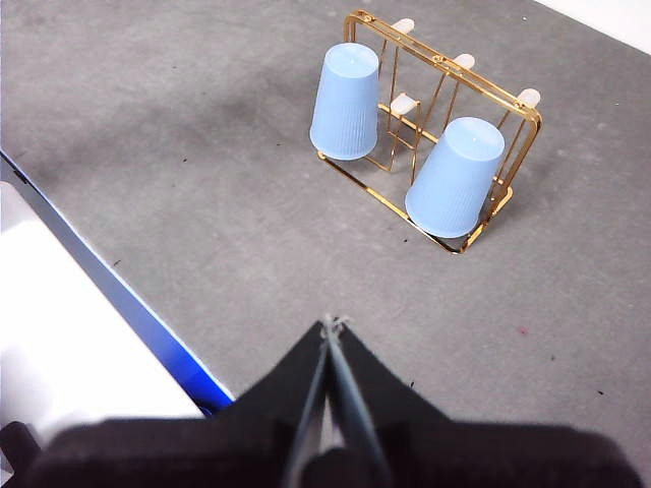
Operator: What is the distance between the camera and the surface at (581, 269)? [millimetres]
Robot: 519 millimetres
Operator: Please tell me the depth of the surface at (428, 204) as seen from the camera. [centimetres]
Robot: 46.7 centimetres
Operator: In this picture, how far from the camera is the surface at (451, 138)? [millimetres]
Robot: 417 millimetres
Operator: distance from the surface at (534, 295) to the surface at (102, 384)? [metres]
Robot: 0.448 metres
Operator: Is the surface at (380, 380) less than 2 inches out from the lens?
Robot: no
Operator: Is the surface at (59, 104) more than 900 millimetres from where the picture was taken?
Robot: no
